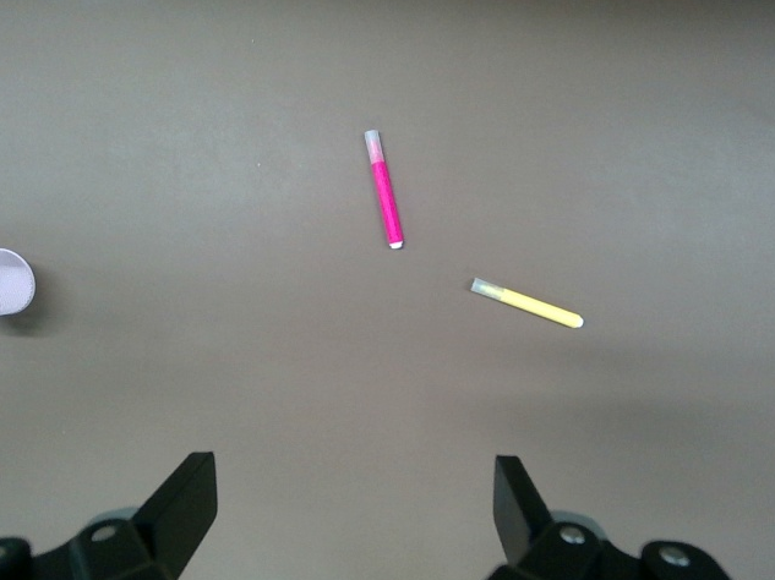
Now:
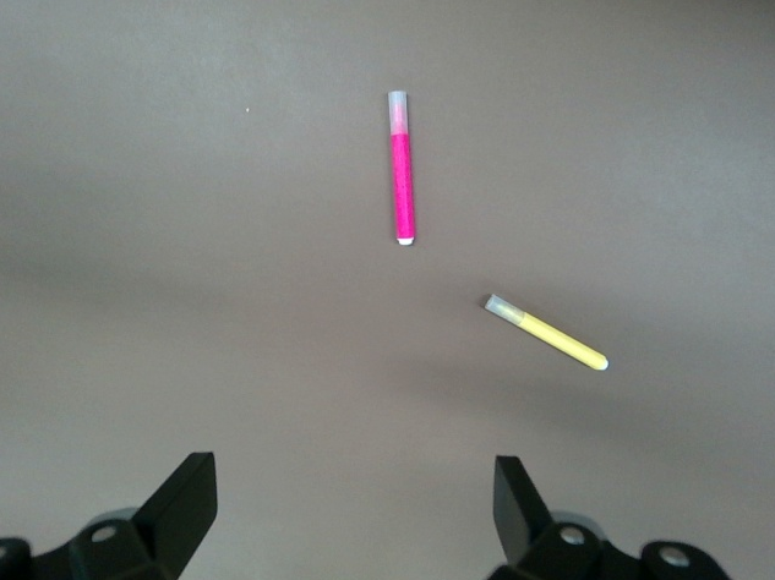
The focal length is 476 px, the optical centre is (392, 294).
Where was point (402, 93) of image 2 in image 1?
[375, 131]
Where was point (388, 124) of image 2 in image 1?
[368, 156]
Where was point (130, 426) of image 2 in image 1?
[192, 439]
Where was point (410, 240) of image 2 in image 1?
[400, 244]
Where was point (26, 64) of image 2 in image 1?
[93, 160]
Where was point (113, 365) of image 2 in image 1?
[174, 387]
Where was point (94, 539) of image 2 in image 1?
on the gripper
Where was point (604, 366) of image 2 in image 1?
[579, 324]
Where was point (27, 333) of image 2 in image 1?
[104, 370]
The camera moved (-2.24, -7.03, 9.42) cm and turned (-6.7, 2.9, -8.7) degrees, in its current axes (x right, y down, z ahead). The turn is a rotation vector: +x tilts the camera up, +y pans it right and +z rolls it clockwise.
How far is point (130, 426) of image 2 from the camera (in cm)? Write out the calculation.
Same point in image 1: (192, 439)
Lens distortion: small
Without the rotation = (192, 439) rotated by (6.7, -2.9, 8.7) degrees = (153, 350)
Disparity in y = 350 - 426 = -76 px
Pixels from centre = 350 - 294 = 56 px
Depth = (focal length × move down - pixels from centre × move ahead) / disparity = (476 × (-7.03) - 56 × 9.42) / (-76) = (-3346.28 - 527.52) / (-76) = -3873.8 / (-76) = 51.0 cm
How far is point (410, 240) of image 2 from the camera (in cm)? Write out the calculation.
Same point in image 1: (400, 244)
Lens distortion: small
Without the rotation = (400, 244) rotated by (6.7, -2.9, 8.7) degrees = (388, 187)
Disparity in y = 187 - 240 = -53 px
Pixels from centre = 187 - 294 = -107 px
Depth = (focal length × move down - pixels from centre × move ahead) / disparity = (476 × (-7.03) - (-107) × 9.42) / (-53) = (-3346.28 - (-1007.94)) / (-53) = -2338.34 / (-53) = 44.1 cm
